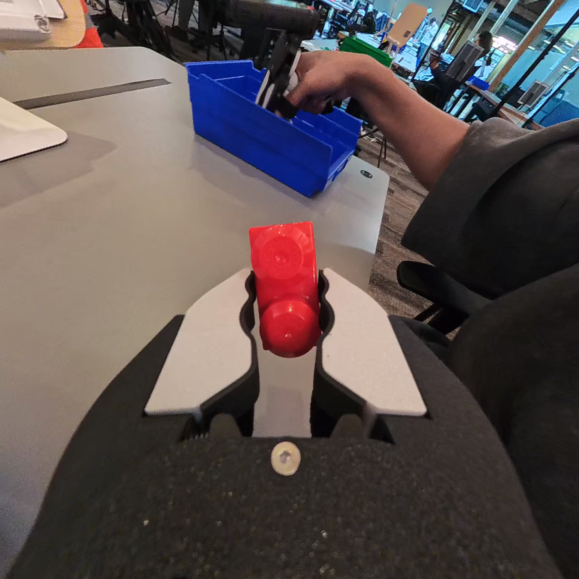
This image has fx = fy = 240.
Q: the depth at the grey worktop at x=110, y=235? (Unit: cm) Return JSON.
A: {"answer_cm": 28.3}
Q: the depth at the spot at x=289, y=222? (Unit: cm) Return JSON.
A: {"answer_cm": 40.6}
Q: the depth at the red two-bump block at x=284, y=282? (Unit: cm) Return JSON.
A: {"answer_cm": 10.7}
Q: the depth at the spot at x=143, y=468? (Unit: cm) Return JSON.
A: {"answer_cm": 4.8}
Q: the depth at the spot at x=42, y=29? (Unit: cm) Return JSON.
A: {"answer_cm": 25.1}
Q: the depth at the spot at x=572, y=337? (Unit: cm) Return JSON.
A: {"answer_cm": 23.7}
